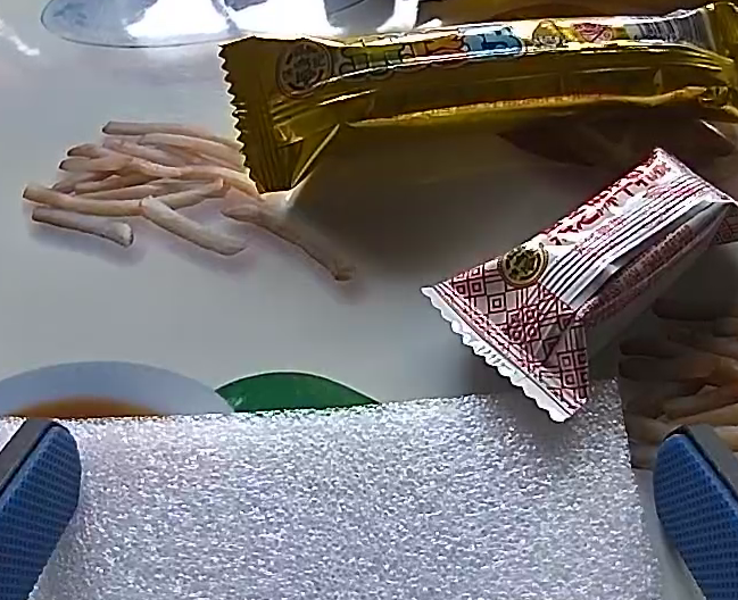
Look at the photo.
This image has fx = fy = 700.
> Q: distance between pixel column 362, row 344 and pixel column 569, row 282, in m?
~0.041 m.
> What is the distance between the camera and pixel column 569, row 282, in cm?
~11.9 cm.
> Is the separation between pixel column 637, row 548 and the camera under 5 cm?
No.
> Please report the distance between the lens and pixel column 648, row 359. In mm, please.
~129 mm.
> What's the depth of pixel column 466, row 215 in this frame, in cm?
~14.9 cm.
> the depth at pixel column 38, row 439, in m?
~0.101 m.
